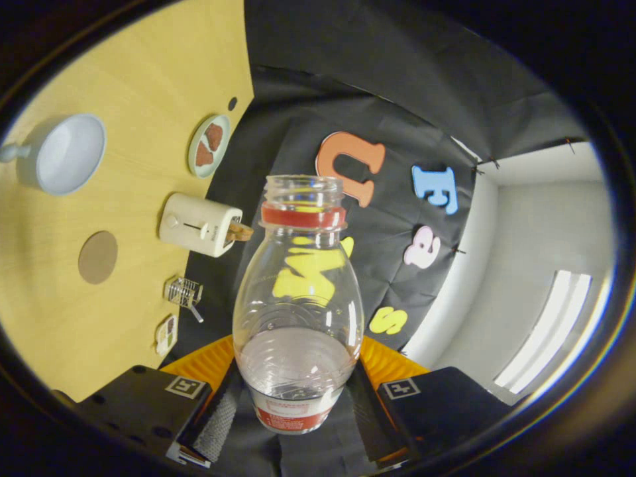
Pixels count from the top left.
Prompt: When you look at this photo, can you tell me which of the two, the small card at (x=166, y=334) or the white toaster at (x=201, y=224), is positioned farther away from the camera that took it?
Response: The small card.

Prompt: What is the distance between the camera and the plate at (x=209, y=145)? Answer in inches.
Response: ~20.3 in.

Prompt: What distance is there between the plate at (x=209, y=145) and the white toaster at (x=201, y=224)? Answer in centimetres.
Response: ~29.3 cm.

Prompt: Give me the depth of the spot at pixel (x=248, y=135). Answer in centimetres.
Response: ~74.2 cm.

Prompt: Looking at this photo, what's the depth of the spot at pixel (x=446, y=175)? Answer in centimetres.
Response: ~109.0 cm.

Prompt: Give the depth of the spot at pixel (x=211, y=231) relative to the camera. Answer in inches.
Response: ~17.3 in.

